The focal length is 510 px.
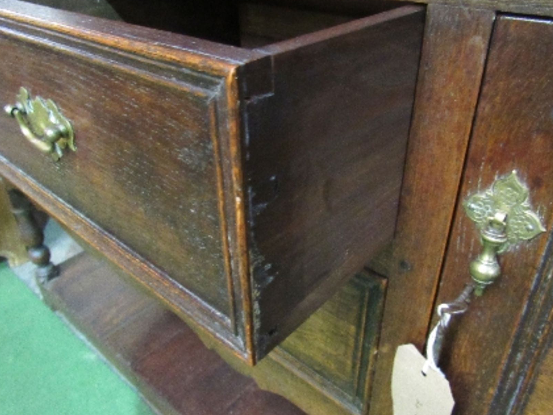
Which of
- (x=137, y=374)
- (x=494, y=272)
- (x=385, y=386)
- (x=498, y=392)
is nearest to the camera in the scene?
(x=494, y=272)

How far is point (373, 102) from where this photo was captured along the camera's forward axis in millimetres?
371

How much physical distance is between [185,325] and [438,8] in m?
0.80

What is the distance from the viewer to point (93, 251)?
0.97m

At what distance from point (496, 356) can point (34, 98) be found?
0.49 meters

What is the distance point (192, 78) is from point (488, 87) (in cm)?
22

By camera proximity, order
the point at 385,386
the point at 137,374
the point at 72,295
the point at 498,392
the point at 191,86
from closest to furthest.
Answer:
the point at 191,86 → the point at 498,392 → the point at 385,386 → the point at 137,374 → the point at 72,295

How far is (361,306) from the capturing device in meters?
0.58

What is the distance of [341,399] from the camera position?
2.28 feet

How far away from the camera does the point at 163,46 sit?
294 mm

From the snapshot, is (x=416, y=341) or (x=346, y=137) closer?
(x=346, y=137)

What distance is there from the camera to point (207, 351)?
3.11ft

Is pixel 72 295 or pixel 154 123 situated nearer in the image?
pixel 154 123

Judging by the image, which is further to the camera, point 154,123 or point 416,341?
point 416,341

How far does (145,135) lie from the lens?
1.15ft

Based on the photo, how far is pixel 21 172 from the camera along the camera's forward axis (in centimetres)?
61

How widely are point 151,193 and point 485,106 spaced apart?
258 mm

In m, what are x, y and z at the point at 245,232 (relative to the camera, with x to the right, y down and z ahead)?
(-0.02, 0.02, 0.32)

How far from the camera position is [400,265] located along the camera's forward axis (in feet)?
1.68

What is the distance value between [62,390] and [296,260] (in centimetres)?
80

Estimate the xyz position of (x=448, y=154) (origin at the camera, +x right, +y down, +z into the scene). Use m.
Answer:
(0.14, -0.04, 0.42)

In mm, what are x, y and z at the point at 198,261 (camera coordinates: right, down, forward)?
(-58, 40, 380)
